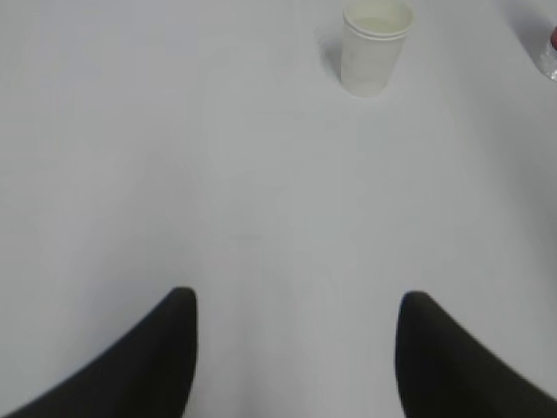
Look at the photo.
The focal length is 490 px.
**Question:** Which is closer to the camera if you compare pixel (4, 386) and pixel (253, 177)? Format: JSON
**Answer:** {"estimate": "pixel (4, 386)"}

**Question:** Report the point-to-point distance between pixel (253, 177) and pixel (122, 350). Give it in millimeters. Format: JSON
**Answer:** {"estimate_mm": 355}

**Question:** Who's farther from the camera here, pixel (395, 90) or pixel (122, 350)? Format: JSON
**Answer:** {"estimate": "pixel (395, 90)"}

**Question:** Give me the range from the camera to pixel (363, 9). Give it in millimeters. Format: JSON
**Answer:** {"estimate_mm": 495}

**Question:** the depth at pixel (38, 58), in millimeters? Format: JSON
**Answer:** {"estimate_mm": 534}

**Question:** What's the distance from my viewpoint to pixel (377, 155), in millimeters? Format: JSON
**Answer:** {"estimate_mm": 468}

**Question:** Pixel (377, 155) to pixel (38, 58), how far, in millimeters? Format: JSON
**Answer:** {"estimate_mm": 378}

